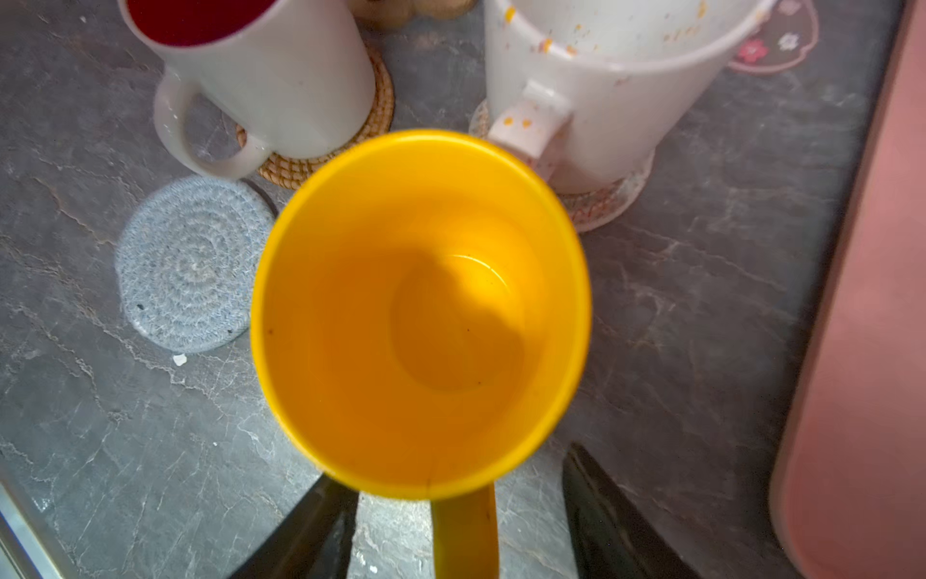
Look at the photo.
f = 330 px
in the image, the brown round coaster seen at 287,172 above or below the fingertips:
above
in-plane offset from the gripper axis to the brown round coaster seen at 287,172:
10.5 centimetres to the left, 5.2 centimetres up
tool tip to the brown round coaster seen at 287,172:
19.3 centimetres
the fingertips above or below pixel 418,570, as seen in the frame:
above
